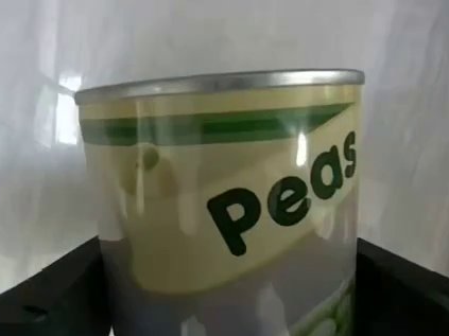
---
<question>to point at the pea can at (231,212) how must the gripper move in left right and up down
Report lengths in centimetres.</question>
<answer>left 0, up 3</answer>
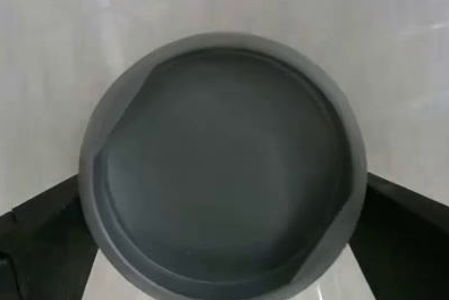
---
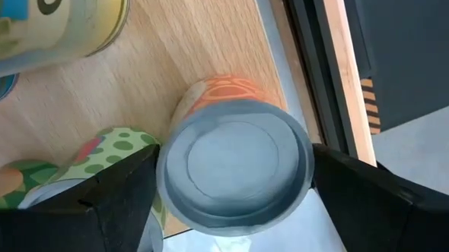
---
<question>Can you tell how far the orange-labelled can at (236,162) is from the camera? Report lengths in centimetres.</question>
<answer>11</answer>
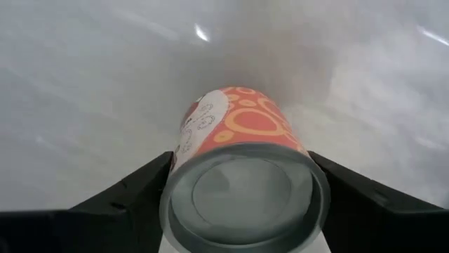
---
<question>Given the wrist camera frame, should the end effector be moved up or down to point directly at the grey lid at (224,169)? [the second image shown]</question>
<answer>up</answer>
